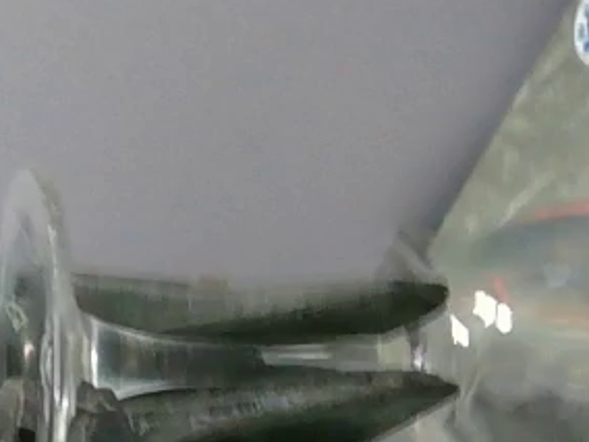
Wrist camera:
Out of the point at [401, 355] and the point at [449, 59], the one further from the camera is the point at [449, 59].
The range from the camera to the point at [567, 57] is 62 centimetres.
Looking through the camera, the point at [519, 36] is about 66 centimetres away.
Of the pair the point at [382, 268] and the point at [88, 245], the one farther out is the point at [382, 268].
As far as I can tell, the point at [131, 191] is 61 centimetres from the camera.
The 3D distance between the point at [131, 191] and the point at [401, 355] comes to 45 centimetres.
The point at [519, 36] lies at a distance from the point at [567, 57] of about 4 centimetres.
